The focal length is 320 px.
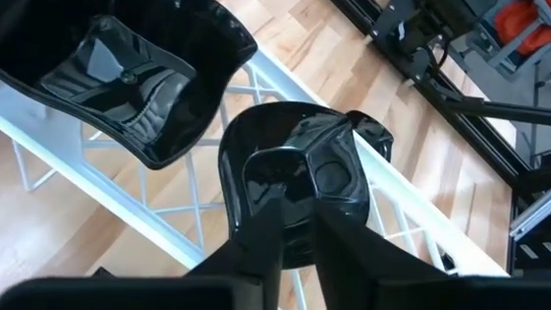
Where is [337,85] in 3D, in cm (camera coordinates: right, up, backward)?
(9.2, 10.3, -47.6)

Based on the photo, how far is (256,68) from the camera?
0.704 feet

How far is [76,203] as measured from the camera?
258mm

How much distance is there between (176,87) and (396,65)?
49.3cm

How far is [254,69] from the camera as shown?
214mm

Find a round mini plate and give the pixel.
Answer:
(291, 180)

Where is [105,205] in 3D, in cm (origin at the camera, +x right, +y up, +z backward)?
(-7.6, -2.2, -13.9)

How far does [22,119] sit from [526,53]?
2.267 m

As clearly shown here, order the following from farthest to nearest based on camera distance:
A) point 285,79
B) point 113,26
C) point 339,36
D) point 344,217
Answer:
point 339,36
point 285,79
point 113,26
point 344,217

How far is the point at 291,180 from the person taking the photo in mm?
159

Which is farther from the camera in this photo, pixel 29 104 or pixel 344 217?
pixel 29 104

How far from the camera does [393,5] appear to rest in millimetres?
548

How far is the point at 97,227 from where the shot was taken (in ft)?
0.852

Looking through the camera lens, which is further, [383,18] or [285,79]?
[383,18]

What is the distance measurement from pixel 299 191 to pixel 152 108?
0.080 m

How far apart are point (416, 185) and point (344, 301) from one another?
45.7 centimetres

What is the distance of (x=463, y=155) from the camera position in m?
0.581

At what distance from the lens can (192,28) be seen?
16.5cm
